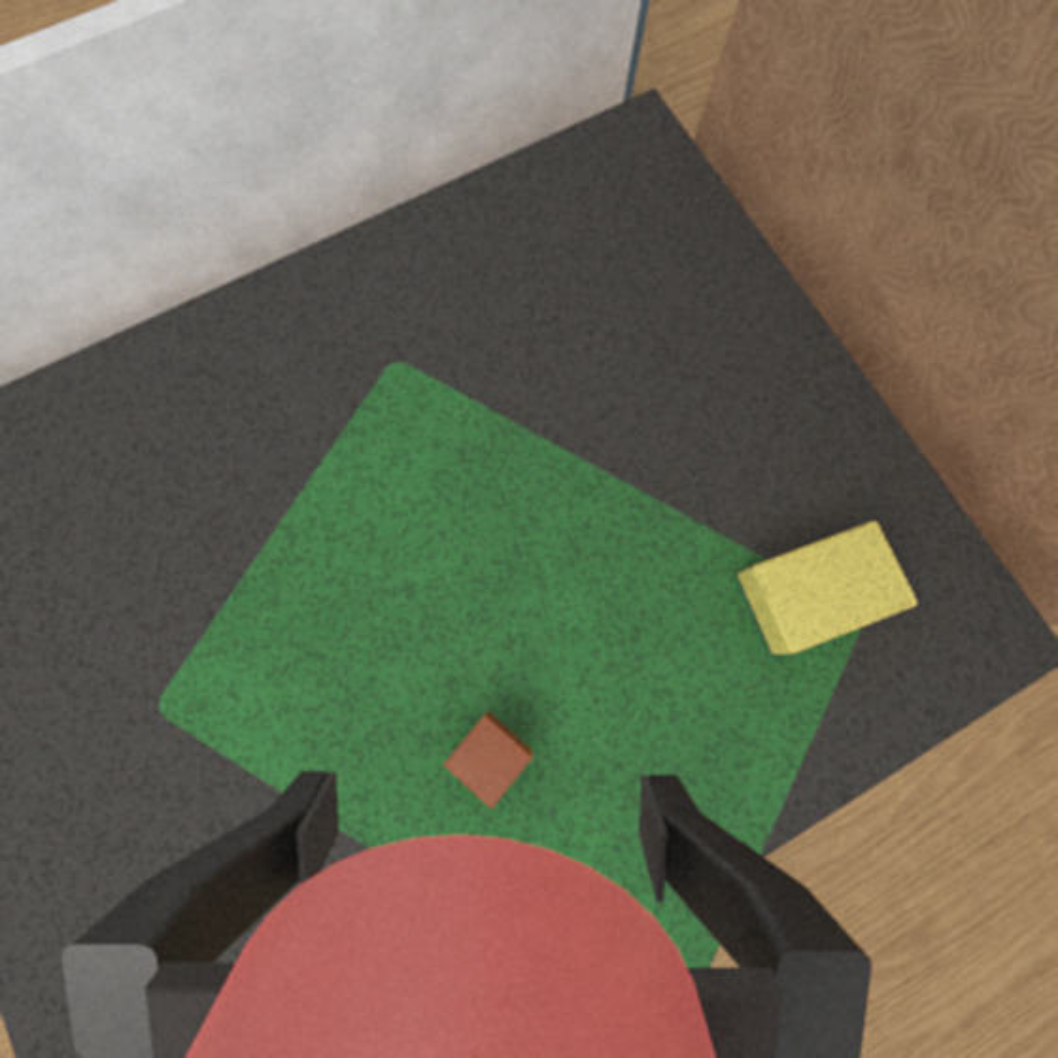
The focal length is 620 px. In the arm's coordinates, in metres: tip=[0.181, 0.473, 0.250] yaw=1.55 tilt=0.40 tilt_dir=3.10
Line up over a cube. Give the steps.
Cube: pixel (490, 760)
Where the gripper would land: (508, 720)
Error right in the image ≈ -0.011 m
Error up in the image ≈ -0.022 m
Image right, in the arm's axes = (cos(yaw), sin(yaw)) = (cos(1.55), sin(1.55)) = (0.021, 1.000)
Image up, in the arm's axes = (-sin(yaw), cos(yaw)) = (-1.000, 0.021)
Move = error right · image right + error up · image up = -0.011 · (0.021, 1.000) + (-0.022) · (-1.000, 0.021) = (0.022, -0.011) m
New position = tip + move = (0.181, 0.473) + (0.022, -0.011) = (0.203, 0.462) m
Distance to move = √(0.022² + (-0.011)²) = 0.025 m
Lined up to begin with (within 0.02 m)? 0.025 ≥ 0.02, so no
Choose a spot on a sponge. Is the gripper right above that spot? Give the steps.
Sponge: pixel (824, 590)
Where the gripper would land: (508, 720)
Error right in the image ≈ 0.226 m
Error up in the image ≈ 0.094 m
Image right, in the arm's axes = (cos(yaw), sin(yaw)) = (cos(1.55), sin(1.55)) = (0.021, 1.000)
Image up, in the arm's axes = (-sin(yaw), cos(yaw)) = (-1.000, 0.021)
Move = error right · image right + error up · image up = 0.226 · (0.021, 1.000) + 0.094 · (-1.000, 0.021) = (-0.089, 0.228) m
New position = tip + move = (0.181, 0.473) + (-0.089, 0.228) = (0.092, 0.701) m
Distance to move = √((-0.089)² + 0.228²) = 0.245 m
Lined up (within 0.02 m)? 0.245 ≥ 0.02, so no
